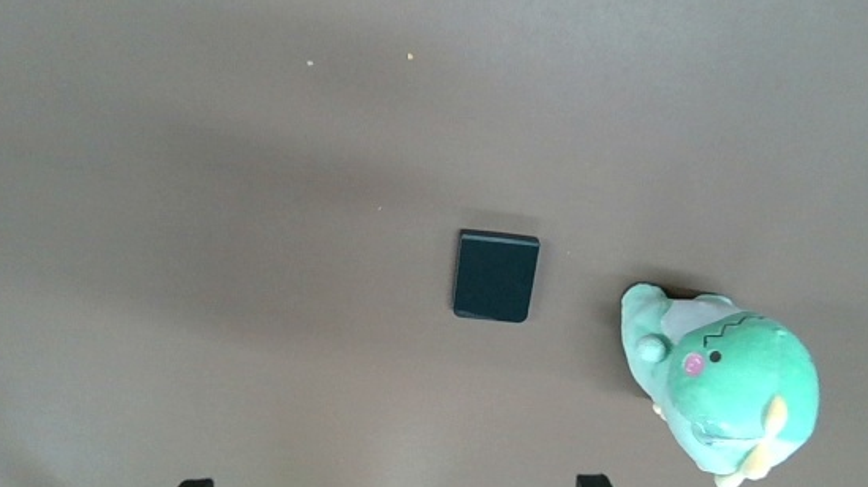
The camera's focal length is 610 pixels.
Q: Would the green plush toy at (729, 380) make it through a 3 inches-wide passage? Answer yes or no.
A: No.
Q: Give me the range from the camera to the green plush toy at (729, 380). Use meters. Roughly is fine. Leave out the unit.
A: 0.42
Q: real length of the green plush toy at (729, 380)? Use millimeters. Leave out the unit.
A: 183
